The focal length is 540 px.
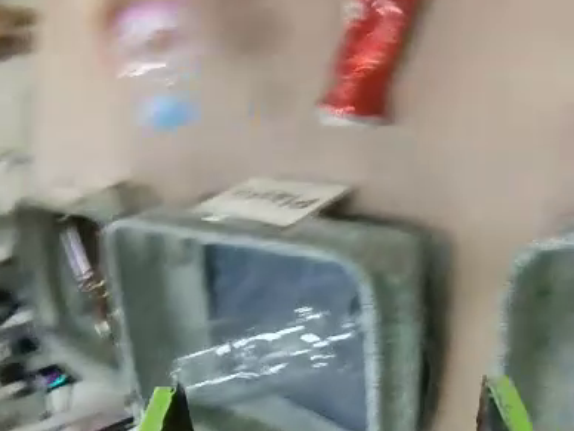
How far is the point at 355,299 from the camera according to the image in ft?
1.39

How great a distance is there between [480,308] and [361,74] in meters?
0.18

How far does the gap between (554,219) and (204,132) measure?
1.169 ft

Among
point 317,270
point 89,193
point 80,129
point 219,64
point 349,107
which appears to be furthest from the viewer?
point 80,129

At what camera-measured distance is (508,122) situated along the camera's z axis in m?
0.33

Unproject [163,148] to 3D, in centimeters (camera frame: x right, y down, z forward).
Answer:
(-14.1, -7.7, 60.1)

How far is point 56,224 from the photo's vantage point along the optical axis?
29.63 inches

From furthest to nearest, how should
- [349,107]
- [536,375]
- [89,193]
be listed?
1. [89,193]
2. [349,107]
3. [536,375]

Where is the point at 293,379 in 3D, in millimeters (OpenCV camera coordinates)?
(5, 153, 485)

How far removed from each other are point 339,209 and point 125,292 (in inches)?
8.87

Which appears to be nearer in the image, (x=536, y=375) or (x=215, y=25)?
(x=536, y=375)

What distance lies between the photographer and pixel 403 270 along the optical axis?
330mm

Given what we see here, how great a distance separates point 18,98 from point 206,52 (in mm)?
2193

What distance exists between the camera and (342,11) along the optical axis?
0.41 meters

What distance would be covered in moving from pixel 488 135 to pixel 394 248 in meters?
0.10

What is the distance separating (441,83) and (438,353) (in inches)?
7.87

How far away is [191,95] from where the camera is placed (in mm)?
559

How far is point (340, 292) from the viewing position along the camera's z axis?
17.08 inches

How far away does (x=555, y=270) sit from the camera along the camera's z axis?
0.30 m

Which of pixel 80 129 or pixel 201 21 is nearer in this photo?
pixel 201 21

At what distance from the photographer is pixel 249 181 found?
0.50m

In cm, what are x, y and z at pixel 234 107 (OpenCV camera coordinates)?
(-5.1, -10.5, 51.2)

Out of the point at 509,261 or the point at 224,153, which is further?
the point at 224,153
